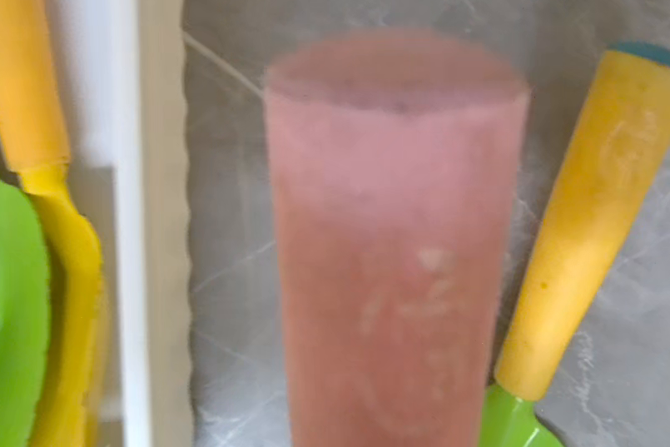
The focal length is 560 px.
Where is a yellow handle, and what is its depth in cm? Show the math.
Pixel: (642, 88)
Edges: (513, 394), (659, 48)
Size in pixels = √((659 - 513)² + (394 - 48)²) = 376 px
Physical size ≈ 10.1 cm
Distance from the camera = focal length · physical size / size in pixels = 560 · 10.1 / 376 = 15.0 cm
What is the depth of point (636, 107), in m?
0.15
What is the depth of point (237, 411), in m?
0.19
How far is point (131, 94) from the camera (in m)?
0.12
